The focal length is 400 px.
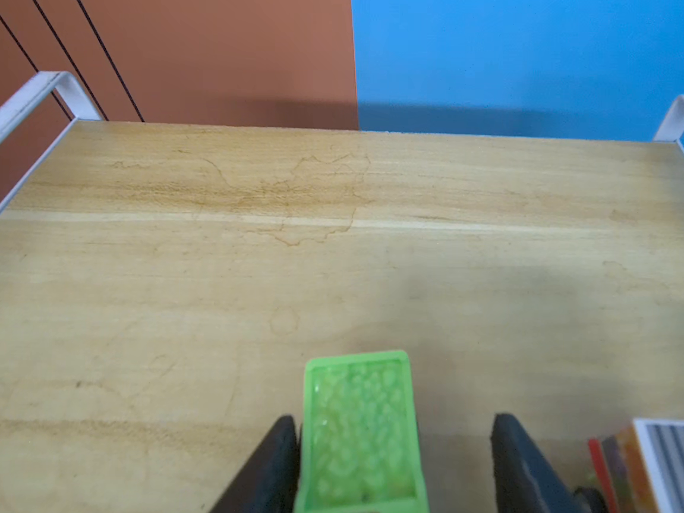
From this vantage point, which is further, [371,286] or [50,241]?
[50,241]

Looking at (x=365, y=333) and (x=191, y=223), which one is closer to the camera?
(x=365, y=333)

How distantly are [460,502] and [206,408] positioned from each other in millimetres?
74

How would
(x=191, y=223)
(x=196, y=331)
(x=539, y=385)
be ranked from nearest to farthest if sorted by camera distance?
(x=539, y=385)
(x=196, y=331)
(x=191, y=223)

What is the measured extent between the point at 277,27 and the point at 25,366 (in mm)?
242

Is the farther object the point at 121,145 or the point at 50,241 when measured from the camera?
the point at 121,145

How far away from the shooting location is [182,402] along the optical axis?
0.129 metres

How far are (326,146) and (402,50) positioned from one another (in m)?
0.144

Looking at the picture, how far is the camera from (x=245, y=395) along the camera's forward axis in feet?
0.421

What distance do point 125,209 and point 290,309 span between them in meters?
0.083

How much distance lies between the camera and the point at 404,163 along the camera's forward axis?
17.4 cm

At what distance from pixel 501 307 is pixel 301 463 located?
3.03 inches

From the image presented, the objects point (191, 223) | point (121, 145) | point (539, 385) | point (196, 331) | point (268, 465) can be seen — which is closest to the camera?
point (268, 465)

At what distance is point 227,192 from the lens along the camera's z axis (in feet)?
0.567

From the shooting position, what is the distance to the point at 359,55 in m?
0.290

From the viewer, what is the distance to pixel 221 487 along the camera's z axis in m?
0.116

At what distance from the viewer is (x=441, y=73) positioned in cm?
28.7

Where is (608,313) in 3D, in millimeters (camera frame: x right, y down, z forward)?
(91, 18, 128)

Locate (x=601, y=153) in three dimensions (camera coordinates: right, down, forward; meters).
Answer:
(0.120, -0.044, 0.167)

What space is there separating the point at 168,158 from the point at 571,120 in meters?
0.293

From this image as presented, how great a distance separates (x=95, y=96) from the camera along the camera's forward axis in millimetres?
375

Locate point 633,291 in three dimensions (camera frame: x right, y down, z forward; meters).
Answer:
(0.103, 0.012, 0.131)

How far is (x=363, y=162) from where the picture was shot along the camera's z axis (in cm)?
17.6
